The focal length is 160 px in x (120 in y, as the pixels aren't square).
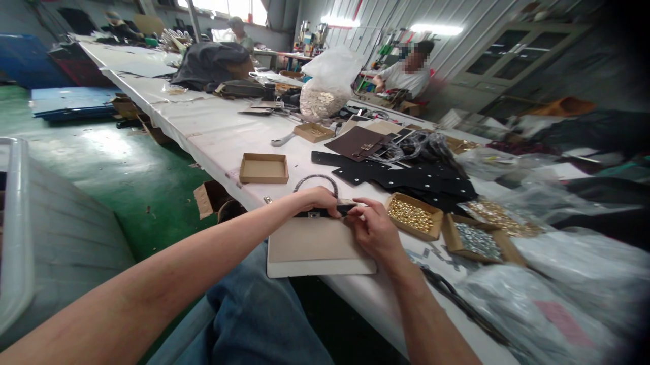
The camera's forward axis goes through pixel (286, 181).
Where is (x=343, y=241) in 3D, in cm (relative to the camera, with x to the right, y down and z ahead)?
(13.1, 18.2, 36.2)

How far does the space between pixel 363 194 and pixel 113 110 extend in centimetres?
297.1

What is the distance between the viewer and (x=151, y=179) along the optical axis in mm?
1414

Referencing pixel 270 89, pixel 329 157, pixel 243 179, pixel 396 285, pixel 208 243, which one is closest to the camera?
pixel 208 243

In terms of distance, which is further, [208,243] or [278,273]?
[278,273]

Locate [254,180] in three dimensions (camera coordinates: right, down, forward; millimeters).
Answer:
(-103, -5, 494)

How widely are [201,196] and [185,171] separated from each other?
0.68m

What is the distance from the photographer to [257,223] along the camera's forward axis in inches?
9.32

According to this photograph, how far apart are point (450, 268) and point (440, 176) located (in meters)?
0.35

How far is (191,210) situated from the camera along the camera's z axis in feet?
3.81

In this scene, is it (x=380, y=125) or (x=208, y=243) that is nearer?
(x=208, y=243)

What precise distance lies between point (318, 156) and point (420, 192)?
0.38 meters

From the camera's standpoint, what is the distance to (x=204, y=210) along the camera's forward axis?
3.072ft

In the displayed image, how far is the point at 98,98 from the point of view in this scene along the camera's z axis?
1.98 meters

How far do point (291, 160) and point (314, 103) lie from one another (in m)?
0.56

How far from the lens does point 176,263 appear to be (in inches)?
6.41

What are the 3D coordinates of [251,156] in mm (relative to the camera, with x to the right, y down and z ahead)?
(-126, -120, 562)

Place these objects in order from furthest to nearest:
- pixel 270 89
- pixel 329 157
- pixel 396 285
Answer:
pixel 270 89 → pixel 329 157 → pixel 396 285

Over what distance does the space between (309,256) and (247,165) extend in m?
0.41

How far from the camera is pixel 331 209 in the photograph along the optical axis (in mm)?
372

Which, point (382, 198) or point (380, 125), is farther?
point (380, 125)

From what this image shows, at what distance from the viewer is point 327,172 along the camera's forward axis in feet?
1.89

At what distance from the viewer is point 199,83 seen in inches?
41.96
